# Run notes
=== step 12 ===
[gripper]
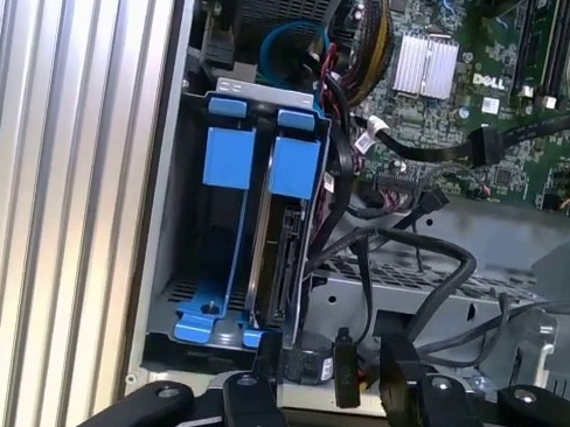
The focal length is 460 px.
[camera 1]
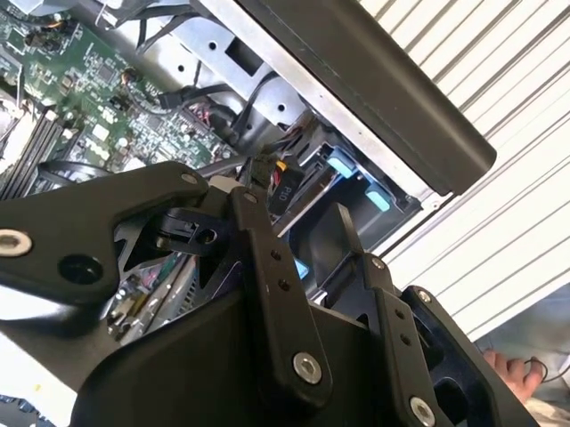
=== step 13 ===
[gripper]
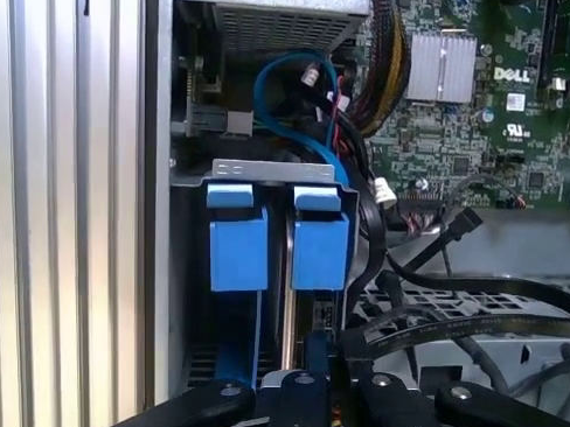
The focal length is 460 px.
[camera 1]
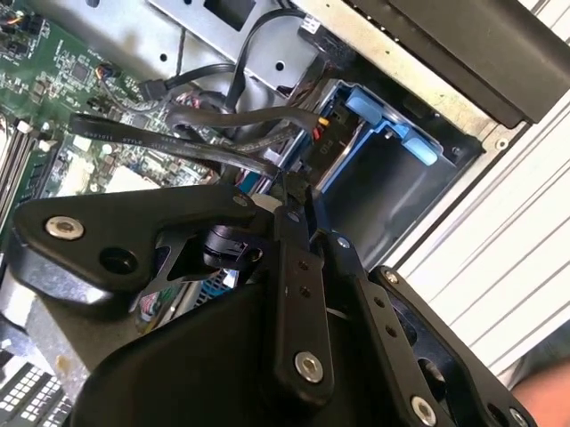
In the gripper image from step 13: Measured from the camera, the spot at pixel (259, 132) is 22.5 centimetres away.
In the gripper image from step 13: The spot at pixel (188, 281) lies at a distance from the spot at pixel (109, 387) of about 14.4 centimetres.
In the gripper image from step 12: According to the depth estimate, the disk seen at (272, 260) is 22.0 centimetres from the camera.
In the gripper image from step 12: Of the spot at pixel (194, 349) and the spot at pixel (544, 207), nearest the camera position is the spot at pixel (194, 349).
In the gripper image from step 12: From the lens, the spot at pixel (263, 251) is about 22.0 centimetres away.
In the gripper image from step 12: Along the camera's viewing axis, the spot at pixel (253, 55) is 27.6 centimetres out.
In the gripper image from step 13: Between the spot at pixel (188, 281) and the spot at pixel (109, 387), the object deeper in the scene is the spot at pixel (109, 387).
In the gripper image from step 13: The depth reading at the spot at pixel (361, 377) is 12.2 centimetres.
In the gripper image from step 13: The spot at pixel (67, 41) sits 29.6 centimetres from the camera.
